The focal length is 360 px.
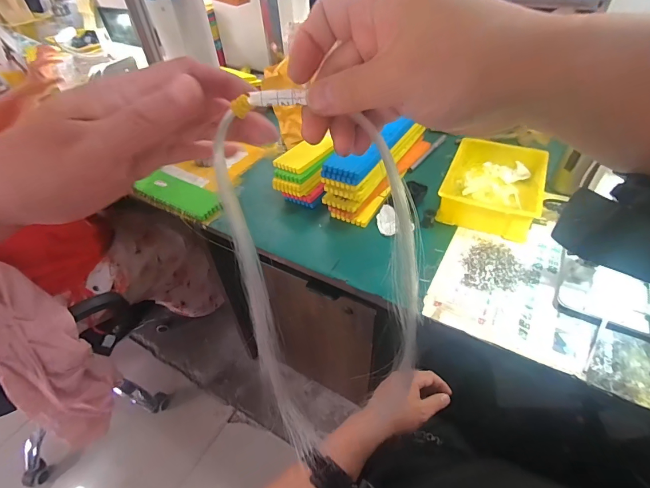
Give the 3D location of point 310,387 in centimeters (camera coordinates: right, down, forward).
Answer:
(-5.1, 50.0, 124.5)

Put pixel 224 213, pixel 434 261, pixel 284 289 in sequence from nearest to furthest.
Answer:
1. pixel 434 261
2. pixel 224 213
3. pixel 284 289

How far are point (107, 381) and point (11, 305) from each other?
27.0cm

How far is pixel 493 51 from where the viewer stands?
15.9 centimetres

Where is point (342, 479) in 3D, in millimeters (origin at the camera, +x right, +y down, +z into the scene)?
(22, 300, 455)

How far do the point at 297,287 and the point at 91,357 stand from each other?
1.718 ft

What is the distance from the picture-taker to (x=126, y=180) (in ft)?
0.666

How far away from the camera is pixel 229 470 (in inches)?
42.86

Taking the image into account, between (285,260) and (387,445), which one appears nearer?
(387,445)

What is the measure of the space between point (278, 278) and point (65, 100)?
0.711 m

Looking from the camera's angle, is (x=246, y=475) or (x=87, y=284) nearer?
(x=87, y=284)

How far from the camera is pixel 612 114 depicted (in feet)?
0.510

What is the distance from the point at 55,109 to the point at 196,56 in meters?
0.851

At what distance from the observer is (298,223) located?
75.3 cm

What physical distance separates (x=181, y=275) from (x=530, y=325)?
980 mm

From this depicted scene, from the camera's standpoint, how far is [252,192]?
32.73 inches

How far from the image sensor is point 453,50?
0.164 m

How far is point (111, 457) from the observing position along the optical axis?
1089 millimetres

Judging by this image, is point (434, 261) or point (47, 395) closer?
point (434, 261)

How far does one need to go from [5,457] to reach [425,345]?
134.4 centimetres

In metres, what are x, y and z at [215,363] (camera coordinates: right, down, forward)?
(-0.411, 0.452, 1.345)

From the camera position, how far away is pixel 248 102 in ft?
0.702

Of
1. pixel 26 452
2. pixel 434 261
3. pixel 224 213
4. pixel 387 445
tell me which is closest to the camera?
pixel 387 445
